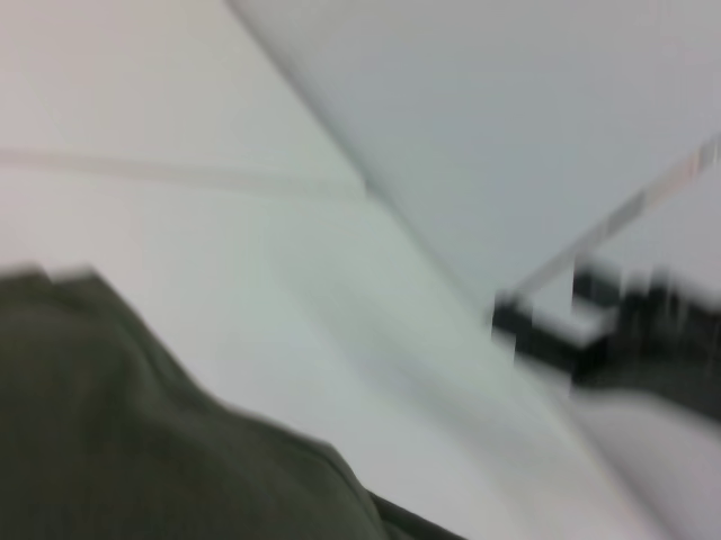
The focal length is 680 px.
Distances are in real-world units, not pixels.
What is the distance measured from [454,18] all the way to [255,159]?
0.281 m

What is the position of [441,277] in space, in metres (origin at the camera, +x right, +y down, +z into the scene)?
(0.095, 0.003, 0.734)

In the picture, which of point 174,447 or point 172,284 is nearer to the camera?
point 174,447

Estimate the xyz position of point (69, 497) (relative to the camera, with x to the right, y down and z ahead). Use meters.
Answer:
(-0.103, 0.081, 0.251)

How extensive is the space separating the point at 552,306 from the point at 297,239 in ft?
0.964

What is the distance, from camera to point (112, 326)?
0.323 m

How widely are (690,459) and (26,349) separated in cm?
63.8

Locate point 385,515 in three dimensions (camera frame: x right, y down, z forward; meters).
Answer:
(0.016, 0.120, 0.344)

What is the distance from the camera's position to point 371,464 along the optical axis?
40.5 cm

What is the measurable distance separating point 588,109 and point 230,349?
17.73 inches

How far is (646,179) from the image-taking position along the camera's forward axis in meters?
0.643

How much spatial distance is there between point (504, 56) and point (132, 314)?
499mm

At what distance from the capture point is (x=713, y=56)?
0.610 metres

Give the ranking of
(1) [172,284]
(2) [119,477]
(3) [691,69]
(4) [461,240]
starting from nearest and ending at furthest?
1. (2) [119,477]
2. (1) [172,284]
3. (3) [691,69]
4. (4) [461,240]

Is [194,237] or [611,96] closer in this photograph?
[194,237]

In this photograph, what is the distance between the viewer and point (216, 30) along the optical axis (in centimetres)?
73.9

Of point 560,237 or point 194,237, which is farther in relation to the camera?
point 560,237

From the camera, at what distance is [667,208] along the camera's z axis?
637mm

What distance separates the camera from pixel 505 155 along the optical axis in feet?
2.295

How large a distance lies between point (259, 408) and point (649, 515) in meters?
0.507

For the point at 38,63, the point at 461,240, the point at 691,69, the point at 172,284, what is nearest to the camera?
the point at 172,284

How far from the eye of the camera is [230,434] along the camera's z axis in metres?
0.332

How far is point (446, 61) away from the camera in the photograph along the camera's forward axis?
2.362ft
